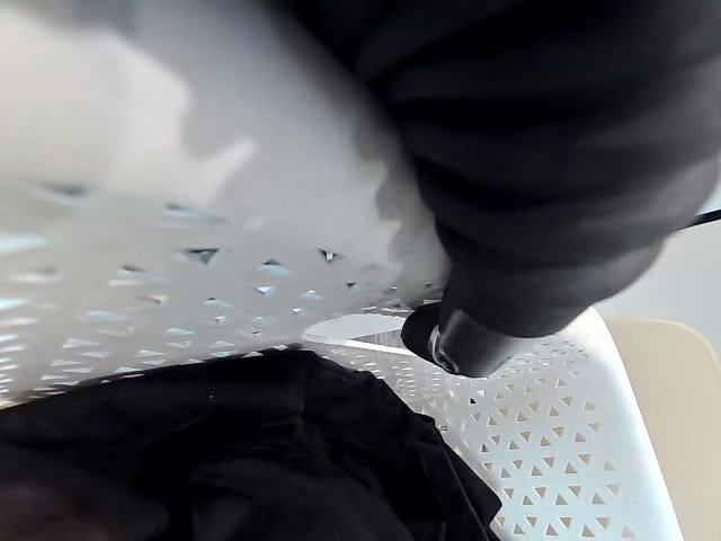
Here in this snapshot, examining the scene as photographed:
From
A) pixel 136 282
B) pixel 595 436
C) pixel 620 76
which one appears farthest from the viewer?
pixel 595 436

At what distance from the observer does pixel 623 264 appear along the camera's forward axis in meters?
0.063

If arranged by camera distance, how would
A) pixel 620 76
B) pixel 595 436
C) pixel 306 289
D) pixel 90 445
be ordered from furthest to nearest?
pixel 595 436, pixel 90 445, pixel 306 289, pixel 620 76

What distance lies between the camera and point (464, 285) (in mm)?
76

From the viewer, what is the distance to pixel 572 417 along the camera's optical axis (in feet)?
0.703

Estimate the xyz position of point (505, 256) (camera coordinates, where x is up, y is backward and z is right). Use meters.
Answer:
(0.005, -0.062, 0.025)

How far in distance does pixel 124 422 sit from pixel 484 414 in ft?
0.699

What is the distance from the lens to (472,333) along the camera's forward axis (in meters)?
0.087

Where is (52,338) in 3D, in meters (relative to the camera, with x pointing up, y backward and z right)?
(-0.013, -0.080, -0.075)

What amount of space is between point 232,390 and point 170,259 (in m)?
0.083

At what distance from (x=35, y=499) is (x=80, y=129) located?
0.117 m

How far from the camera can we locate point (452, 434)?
0.811 ft

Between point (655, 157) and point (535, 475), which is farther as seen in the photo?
point (535, 475)

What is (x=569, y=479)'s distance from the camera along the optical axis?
0.671 feet

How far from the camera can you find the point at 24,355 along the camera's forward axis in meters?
0.084

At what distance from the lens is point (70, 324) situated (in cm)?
7.5

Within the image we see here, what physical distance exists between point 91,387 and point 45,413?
14 mm

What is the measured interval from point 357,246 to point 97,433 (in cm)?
11.4

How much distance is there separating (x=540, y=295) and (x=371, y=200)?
3.9cm

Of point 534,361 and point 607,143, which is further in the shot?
point 534,361

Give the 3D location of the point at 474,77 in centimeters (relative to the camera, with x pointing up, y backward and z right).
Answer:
(2.7, -4.4, 1.4)

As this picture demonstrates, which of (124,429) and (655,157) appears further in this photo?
(124,429)

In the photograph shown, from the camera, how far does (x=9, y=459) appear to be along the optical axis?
0.324 feet
